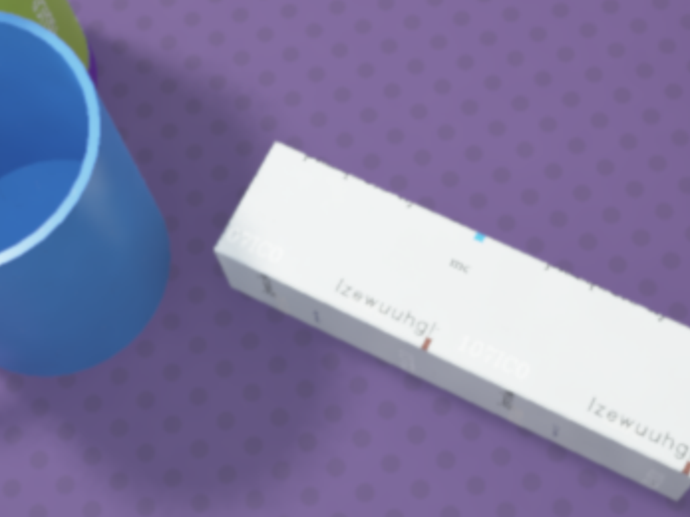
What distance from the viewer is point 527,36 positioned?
0.542 metres

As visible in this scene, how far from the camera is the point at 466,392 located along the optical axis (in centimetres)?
48.5

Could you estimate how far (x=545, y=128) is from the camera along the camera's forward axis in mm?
528

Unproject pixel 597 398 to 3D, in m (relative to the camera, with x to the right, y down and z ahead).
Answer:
(0.082, 0.046, 0.449)

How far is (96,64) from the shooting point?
0.551m

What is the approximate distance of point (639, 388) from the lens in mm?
449

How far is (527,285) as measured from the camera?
0.464 m

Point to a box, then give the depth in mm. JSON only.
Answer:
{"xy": [482, 321], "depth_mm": 461}

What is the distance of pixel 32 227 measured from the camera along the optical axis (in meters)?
0.525

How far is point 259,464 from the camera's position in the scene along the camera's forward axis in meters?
0.492
